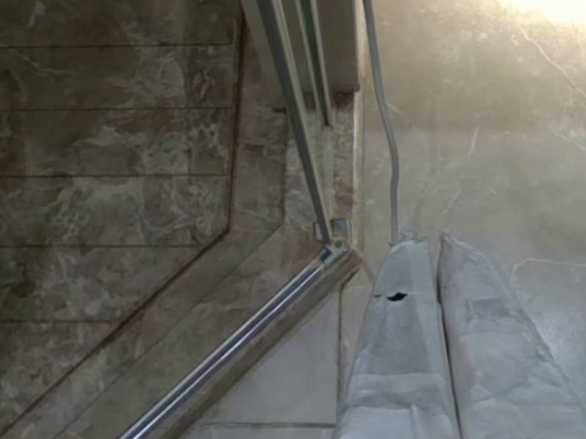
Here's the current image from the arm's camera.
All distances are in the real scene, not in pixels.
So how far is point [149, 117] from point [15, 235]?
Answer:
A string stretched from point [149, 117] to point [15, 235] would measure 7.1 inches.
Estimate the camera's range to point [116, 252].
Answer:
From where the picture was taken, point [116, 252] is about 28.7 inches away.
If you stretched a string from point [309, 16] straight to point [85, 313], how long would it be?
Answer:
Point [309, 16] and point [85, 313] sit about 14.1 inches from each other.
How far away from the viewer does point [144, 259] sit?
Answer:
The distance between the camera and point [144, 259] comes out to 28.5 inches.
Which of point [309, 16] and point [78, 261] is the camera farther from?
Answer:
Of point [309, 16] and point [78, 261], the one farther from the camera is point [78, 261].
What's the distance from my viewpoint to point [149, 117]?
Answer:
The z-distance from the camera to point [149, 117] is 30.9 inches.
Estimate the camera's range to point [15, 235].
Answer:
From the lens, point [15, 235] is about 29.3 inches away.
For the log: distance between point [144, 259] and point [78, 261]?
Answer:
The distance separating point [144, 259] and point [78, 261] is roughly 2.6 inches.
